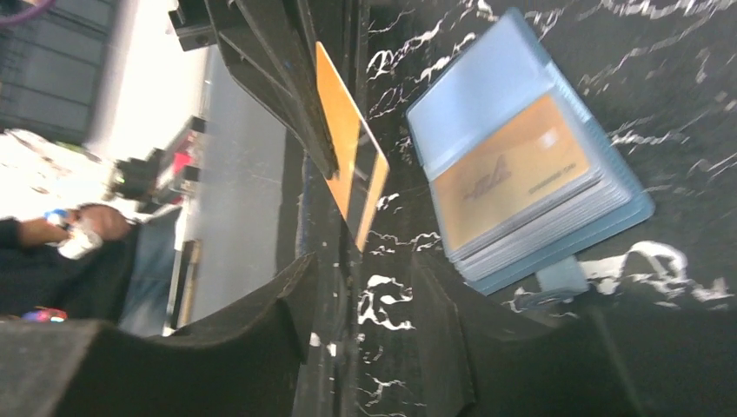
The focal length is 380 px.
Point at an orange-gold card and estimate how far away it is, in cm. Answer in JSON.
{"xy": [530, 158], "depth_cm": 19.5}
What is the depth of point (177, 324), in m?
0.677
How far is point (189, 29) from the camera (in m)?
0.174
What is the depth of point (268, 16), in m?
0.135
